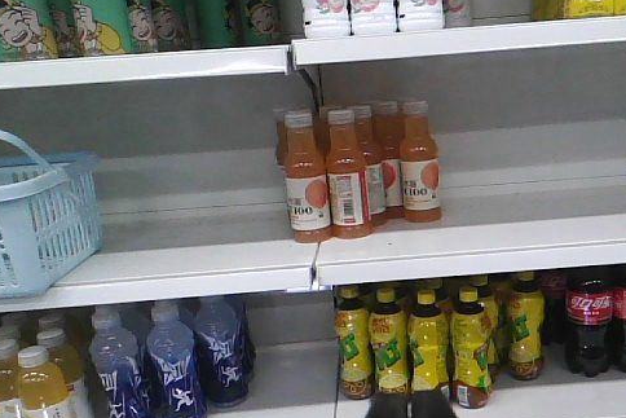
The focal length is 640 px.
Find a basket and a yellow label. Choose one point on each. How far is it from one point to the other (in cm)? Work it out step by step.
Basket: at (47, 215), depth: about 87.2 cm
Yellow label: at (388, 328), depth: about 104.6 cm
Gap in the image plane: about 48.5 cm
Depth gap = 104.6 - 87.2 = 17.4 cm
Total distance = sqrt(gap in the image plane^2 + depth gap^2) = sqrt(48.5^2 + 17.4^2) = 51.5 cm
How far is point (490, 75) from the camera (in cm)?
116.5
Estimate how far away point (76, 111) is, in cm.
115.5
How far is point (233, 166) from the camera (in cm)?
119.9
